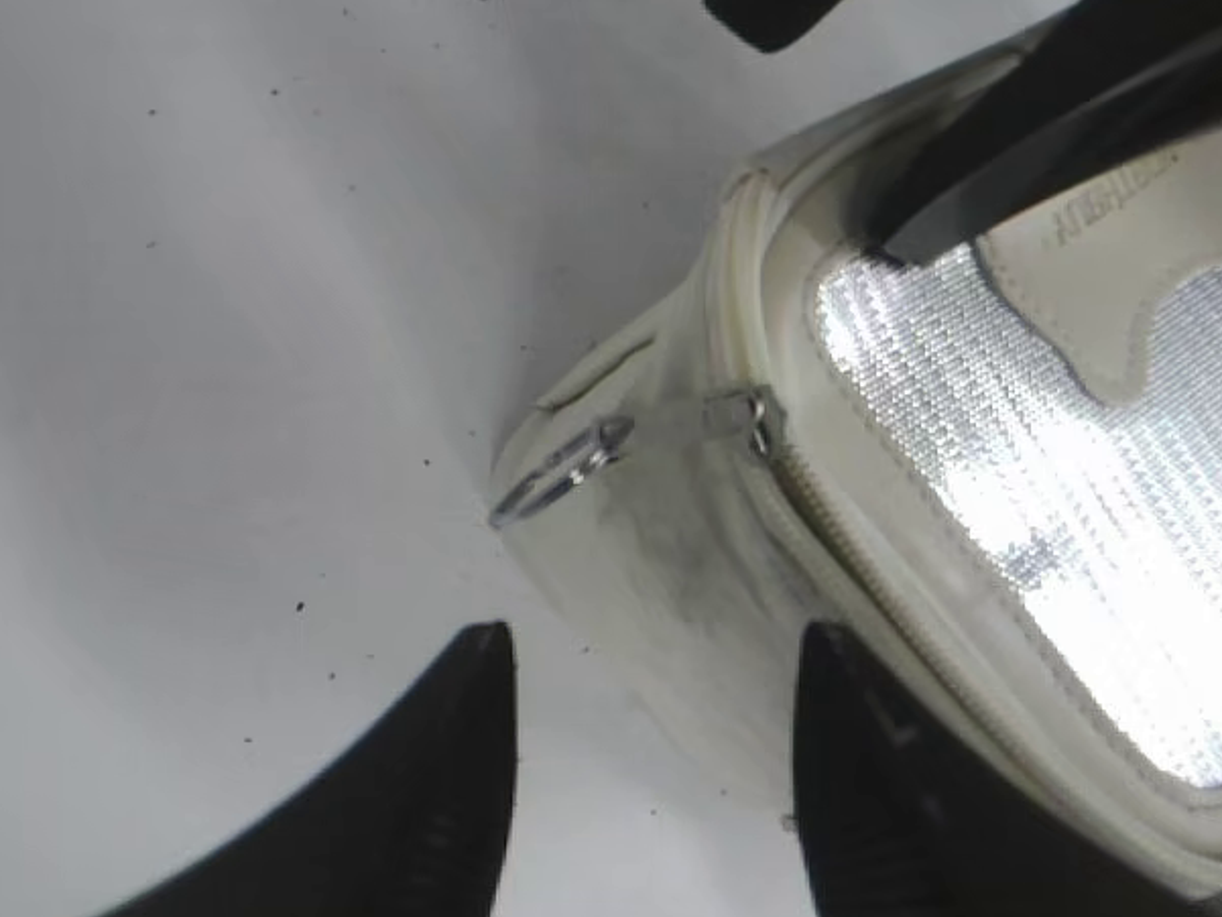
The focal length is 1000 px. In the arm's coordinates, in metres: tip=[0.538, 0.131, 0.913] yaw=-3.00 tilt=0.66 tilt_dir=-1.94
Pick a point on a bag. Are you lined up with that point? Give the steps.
Bag: pixel (997, 458)
Where the gripper would land if lowered vertically: (441, 670)
Error right in the image: about 0.070 m
Error up in the image: about 0.039 m
Image right, in the arm's axes = (cos(yaw), sin(yaw)) = (cos(-3.00), sin(-3.00)) = (-0.990, -0.141)
Image up, in the arm's axes = (-sin(yaw), cos(yaw)) = (0.141, -0.990)
Move = error right * image right + error up * image up = 0.070 * (-0.990, -0.141) + 0.039 * (0.141, -0.990) = (-0.064, -0.048) m
Goal = tip + move = (0.538, 0.131) + (-0.064, -0.048) = (0.474, 0.083) m
Length of the move = sqrt((-0.064)^2 + (-0.048)^2) = 0.080 m
Lined up (within 0.02 m)? 0.080 >= 0.02, so no
